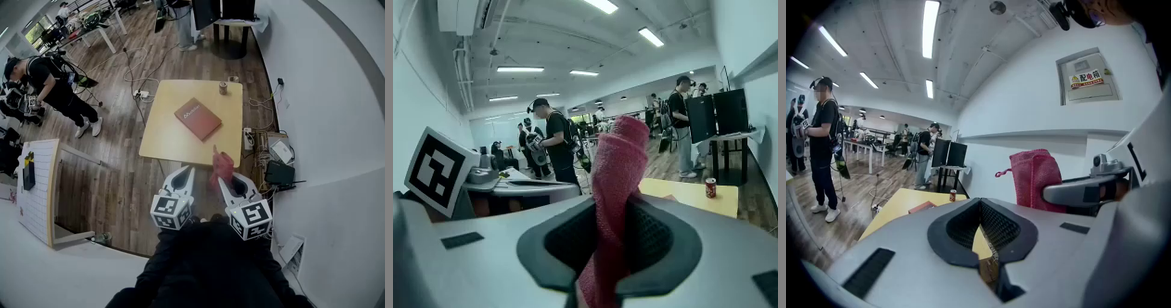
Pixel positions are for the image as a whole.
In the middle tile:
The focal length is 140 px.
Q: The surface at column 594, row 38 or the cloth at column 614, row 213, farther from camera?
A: Of the pair the surface at column 594, row 38 and the cloth at column 614, row 213, the one farther out is the surface at column 594, row 38.
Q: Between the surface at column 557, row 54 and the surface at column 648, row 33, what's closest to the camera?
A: For the surface at column 557, row 54 versus the surface at column 648, row 33, closer to the camera is the surface at column 648, row 33.
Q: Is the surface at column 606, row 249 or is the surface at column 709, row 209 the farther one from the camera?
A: Given the surface at column 606, row 249 and the surface at column 709, row 209, the farther one from the lens is the surface at column 709, row 209.
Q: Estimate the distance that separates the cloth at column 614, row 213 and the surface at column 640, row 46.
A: The cloth at column 614, row 213 and the surface at column 640, row 46 are 5.33 m apart.
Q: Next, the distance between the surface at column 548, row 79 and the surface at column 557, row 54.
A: The estimated distance from the surface at column 557, row 54 to the surface at column 548, row 79 is 2.02 m.
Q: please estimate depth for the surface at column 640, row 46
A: The distance between the lens and the surface at column 640, row 46 is 3.54 m.
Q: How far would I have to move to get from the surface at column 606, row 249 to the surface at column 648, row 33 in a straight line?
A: The distance separating the surface at column 606, row 249 and the surface at column 648, row 33 is roughly 3.65 m.
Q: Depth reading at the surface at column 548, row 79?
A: Along the camera's viewing axis, the surface at column 548, row 79 is 5.71 m out.
